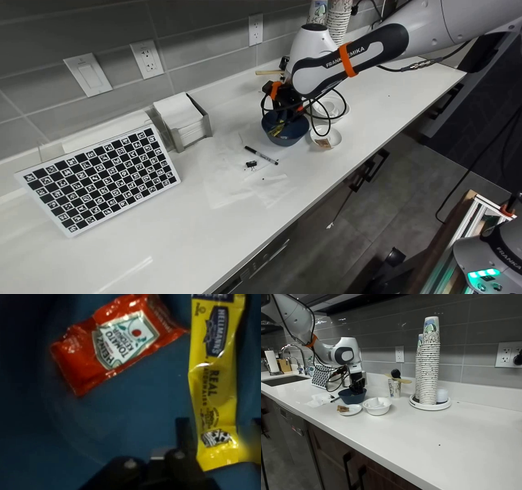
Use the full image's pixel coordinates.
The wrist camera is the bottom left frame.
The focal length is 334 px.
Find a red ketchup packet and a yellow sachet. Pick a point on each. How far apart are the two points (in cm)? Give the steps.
Red ketchup packet: pixel (117, 338), depth ≈ 16.9 cm
Yellow sachet: pixel (214, 366), depth ≈ 17.9 cm
Gap in the image plane ≈ 5.2 cm
Depth gap = 17.9 - 16.9 = 1.0 cm
Total distance = √(gap in the image plane² + depth gap²) = √(5.2² + 1.0²) = 5.3 cm
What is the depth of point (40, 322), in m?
0.164
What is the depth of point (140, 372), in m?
0.183
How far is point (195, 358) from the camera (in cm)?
17.8
